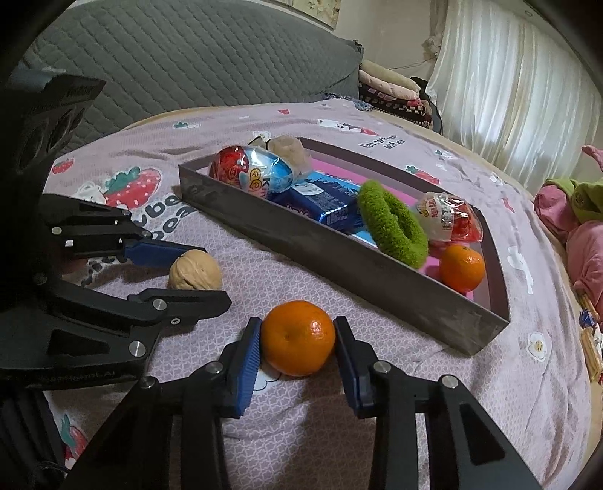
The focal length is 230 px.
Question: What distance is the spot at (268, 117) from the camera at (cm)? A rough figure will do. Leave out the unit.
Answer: 52

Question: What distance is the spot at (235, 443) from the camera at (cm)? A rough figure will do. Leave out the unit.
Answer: 8

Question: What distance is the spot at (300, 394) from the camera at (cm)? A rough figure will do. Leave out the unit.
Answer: 10

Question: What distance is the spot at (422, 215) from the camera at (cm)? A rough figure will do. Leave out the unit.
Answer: 18

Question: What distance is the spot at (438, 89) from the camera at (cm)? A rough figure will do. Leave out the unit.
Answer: 159

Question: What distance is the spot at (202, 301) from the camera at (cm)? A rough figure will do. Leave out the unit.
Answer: 12

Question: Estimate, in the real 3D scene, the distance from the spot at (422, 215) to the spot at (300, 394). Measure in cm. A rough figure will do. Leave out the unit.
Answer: 17

